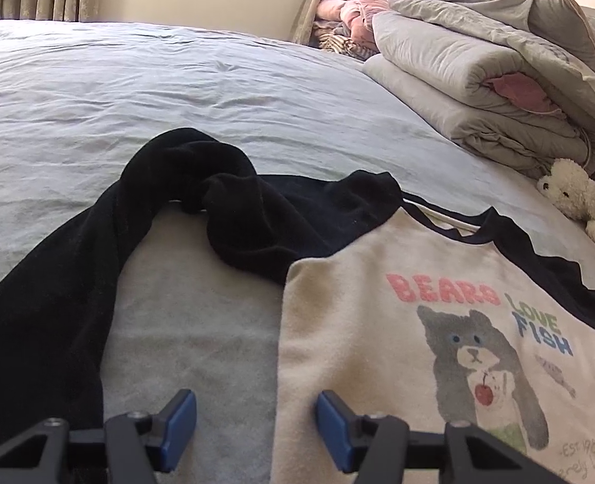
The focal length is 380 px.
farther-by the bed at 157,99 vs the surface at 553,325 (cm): 15.9
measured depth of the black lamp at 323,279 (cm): Not in this picture
